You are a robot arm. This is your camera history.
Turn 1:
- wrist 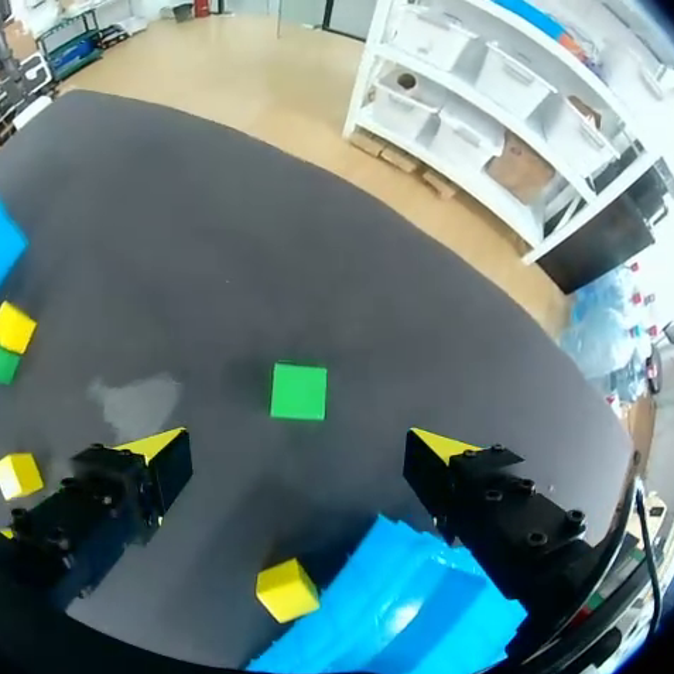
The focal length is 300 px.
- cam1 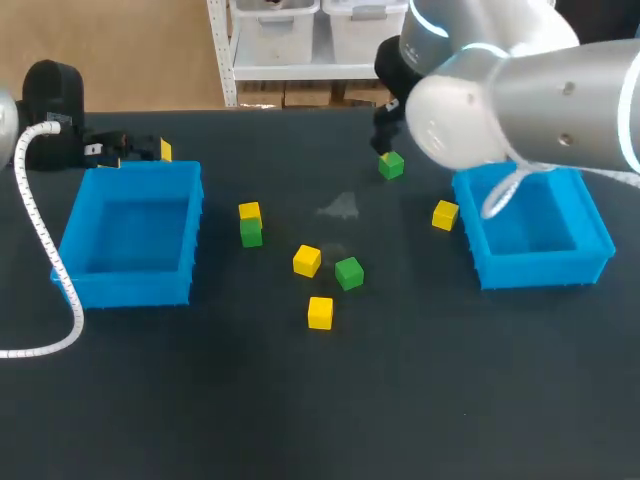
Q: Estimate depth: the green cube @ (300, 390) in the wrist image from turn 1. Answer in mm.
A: roughly 161 mm
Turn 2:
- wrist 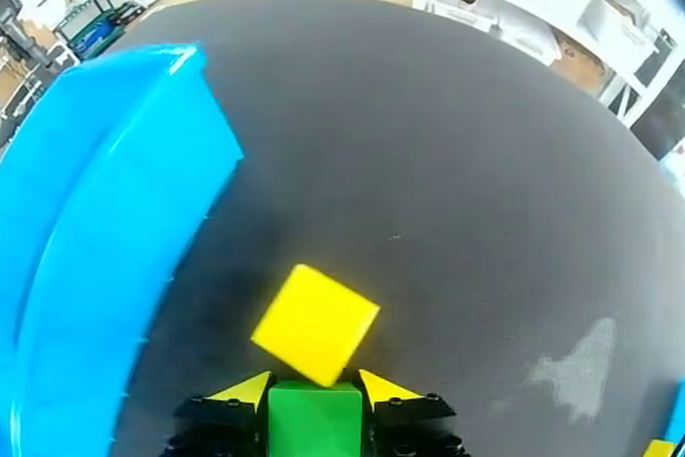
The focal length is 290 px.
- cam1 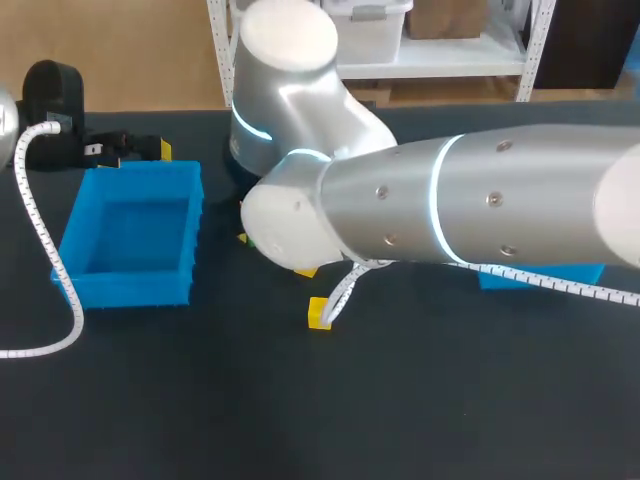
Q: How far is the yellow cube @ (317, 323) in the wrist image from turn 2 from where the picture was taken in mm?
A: roughly 85 mm
